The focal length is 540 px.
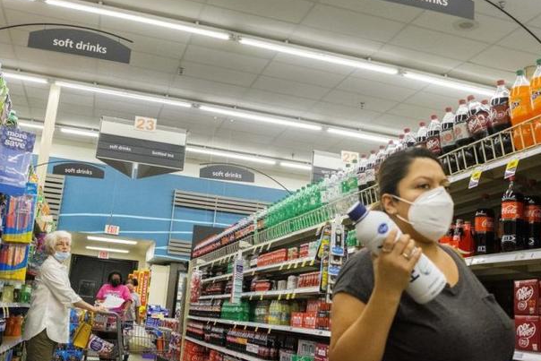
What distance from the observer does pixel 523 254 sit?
2303 millimetres

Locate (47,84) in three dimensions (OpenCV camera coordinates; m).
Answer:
(-4.81, -2.07, 11.77)

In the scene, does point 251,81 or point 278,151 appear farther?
point 278,151

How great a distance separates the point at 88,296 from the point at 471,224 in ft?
59.8

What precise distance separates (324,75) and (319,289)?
6823 millimetres

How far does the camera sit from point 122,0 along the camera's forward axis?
8.32 metres

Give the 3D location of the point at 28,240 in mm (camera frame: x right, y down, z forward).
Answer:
(-1890, 468, 4244)

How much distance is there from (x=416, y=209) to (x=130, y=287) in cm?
1157

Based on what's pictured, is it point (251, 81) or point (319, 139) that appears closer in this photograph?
point (251, 81)

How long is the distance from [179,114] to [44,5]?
467 centimetres

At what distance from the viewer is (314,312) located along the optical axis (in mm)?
4328

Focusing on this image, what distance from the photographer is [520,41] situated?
842cm

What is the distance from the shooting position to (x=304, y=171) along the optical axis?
17267mm

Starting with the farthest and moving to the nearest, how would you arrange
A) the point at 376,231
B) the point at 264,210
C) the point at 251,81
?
the point at 251,81
the point at 264,210
the point at 376,231

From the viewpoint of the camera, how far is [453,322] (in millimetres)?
1277

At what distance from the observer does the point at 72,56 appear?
10.3 meters

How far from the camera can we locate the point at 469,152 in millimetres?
2799

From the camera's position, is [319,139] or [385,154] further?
[319,139]

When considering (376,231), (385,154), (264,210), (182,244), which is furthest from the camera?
(182,244)

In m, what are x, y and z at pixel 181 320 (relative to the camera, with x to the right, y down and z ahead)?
(-1.63, 2.55, 9.93)

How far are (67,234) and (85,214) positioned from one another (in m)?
10.4

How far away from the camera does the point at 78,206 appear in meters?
15.2

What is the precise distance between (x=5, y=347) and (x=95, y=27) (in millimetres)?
6235
